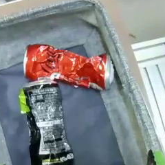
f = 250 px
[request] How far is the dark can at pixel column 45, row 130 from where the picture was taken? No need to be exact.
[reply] 33 cm
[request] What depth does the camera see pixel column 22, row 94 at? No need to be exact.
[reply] 34 cm
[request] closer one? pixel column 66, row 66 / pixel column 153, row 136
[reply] pixel column 153, row 136
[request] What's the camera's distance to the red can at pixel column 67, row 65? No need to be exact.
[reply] 35 cm
